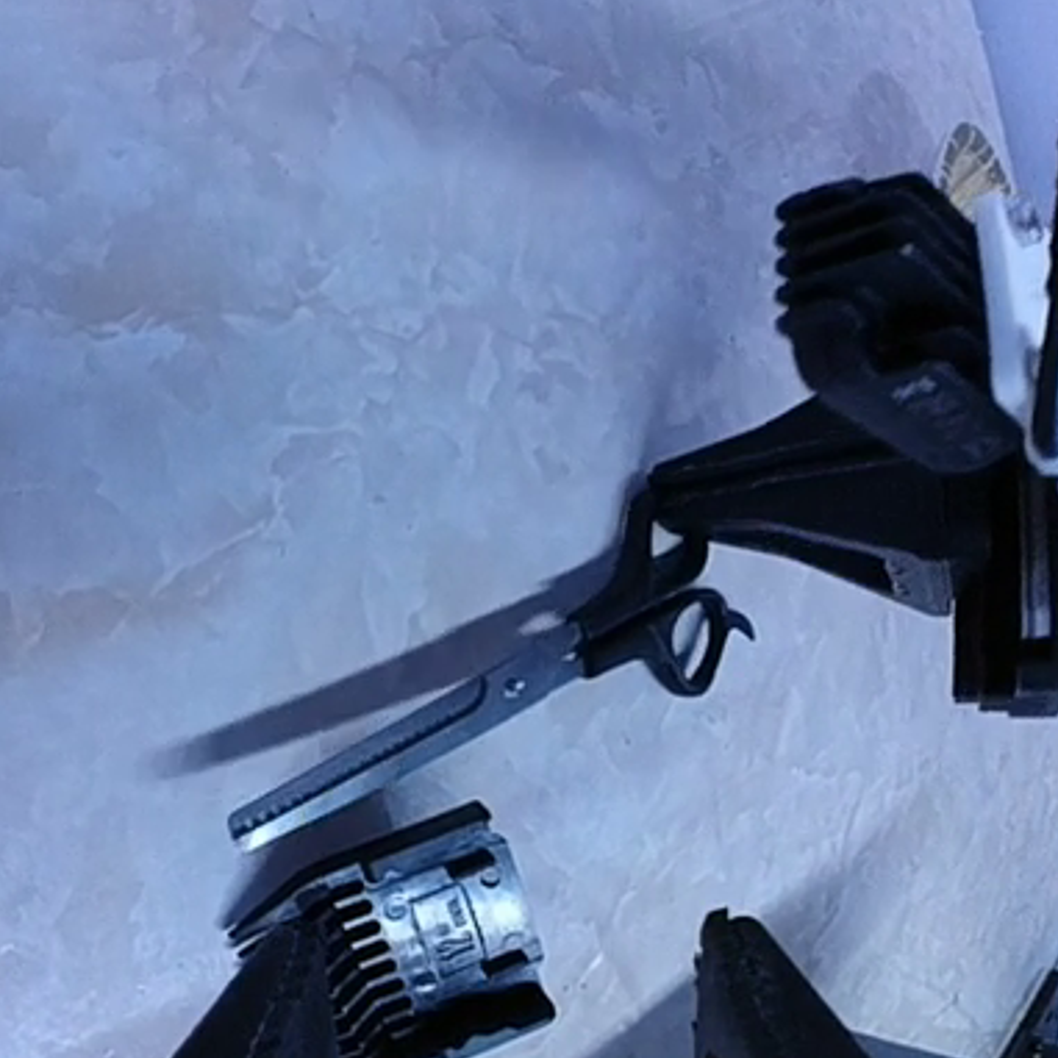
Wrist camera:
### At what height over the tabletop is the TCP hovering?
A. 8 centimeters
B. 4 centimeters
A.

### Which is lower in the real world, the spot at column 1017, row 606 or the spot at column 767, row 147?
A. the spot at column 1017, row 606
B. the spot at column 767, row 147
B.

